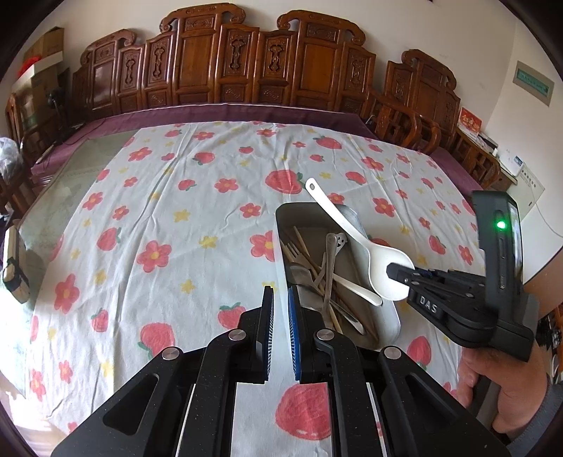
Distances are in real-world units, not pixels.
[INFO] d(the point at (x=306, y=360), the point at (x=352, y=287)): 8.1 inches
[INFO] distance the point at (x=322, y=369) to the point at (x=140, y=263): 11.7 inches
[INFO] z offset the point at (x=352, y=287) from the point at (x=306, y=360): 7.4 inches
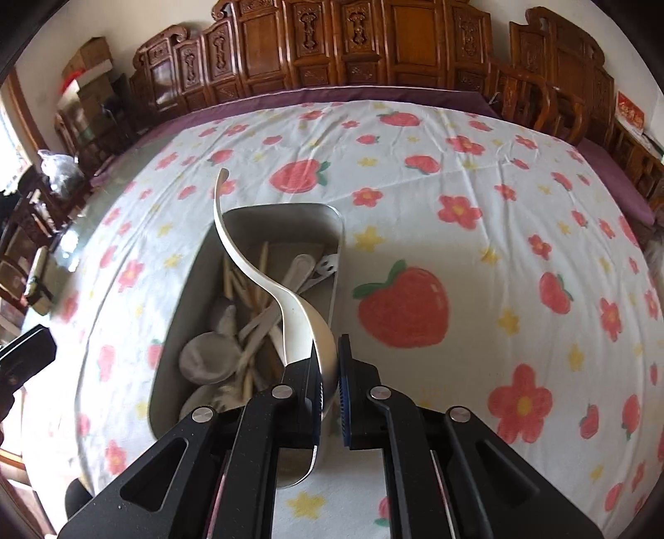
[INFO] d(the point at (x=301, y=257), the point at (x=142, y=185)): 18.3 inches
[INFO] distance the point at (x=249, y=113) to the point at (x=169, y=287): 19.7 inches
